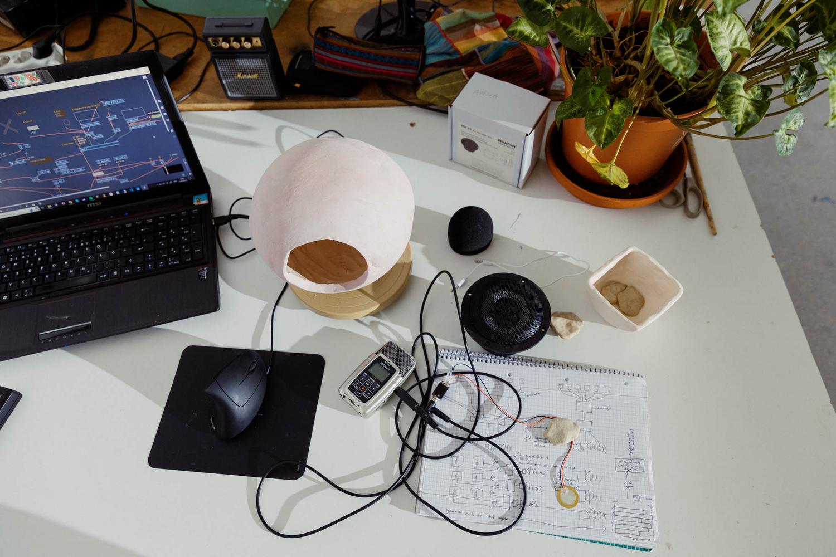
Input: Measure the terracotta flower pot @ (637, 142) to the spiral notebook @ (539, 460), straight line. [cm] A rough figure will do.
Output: Approximately 45 centimetres
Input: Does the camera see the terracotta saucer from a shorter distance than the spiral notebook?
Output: No
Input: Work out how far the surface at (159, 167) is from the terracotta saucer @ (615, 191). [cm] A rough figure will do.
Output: Approximately 69 centimetres
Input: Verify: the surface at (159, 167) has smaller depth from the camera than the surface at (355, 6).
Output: Yes
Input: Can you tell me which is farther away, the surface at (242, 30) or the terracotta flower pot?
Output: The surface at (242, 30)
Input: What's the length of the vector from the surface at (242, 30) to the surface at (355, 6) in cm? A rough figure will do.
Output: Approximately 31 centimetres
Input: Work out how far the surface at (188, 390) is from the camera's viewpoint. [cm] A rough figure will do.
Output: Approximately 92 centimetres
